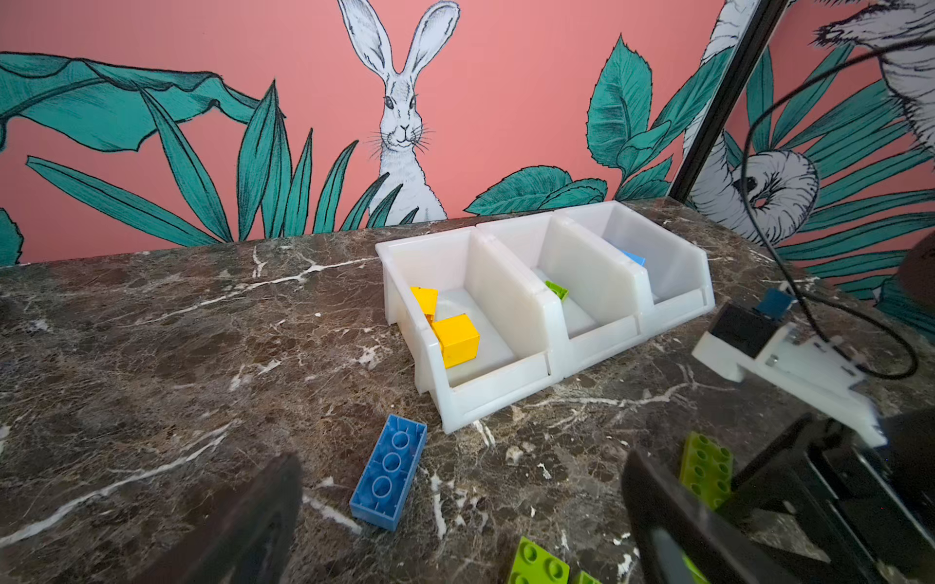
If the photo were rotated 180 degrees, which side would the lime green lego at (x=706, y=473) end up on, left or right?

left

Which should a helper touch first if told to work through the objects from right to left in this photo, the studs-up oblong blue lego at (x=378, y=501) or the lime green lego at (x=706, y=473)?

the lime green lego

